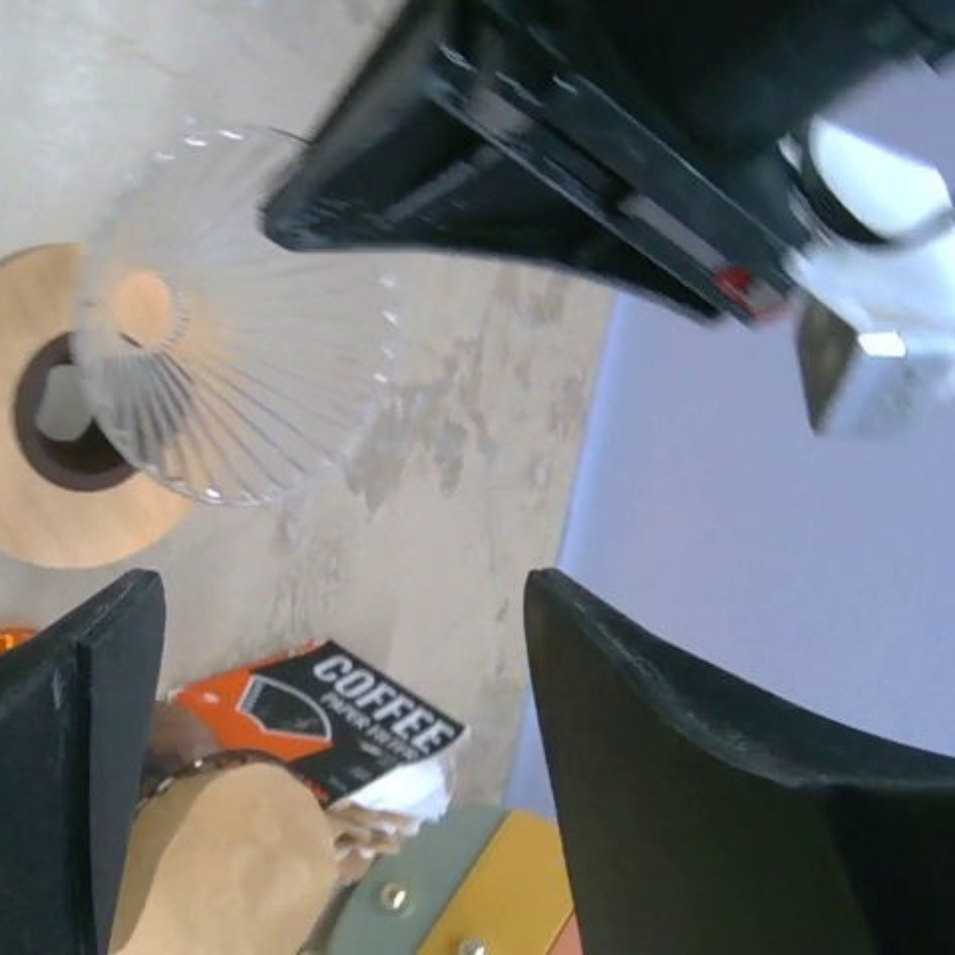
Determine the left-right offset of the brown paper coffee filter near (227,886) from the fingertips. 4.4 cm to the left
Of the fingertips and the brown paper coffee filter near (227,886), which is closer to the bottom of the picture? the brown paper coffee filter near (227,886)
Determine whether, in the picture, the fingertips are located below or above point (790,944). above
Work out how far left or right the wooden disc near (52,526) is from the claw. 10.8 cm to the left
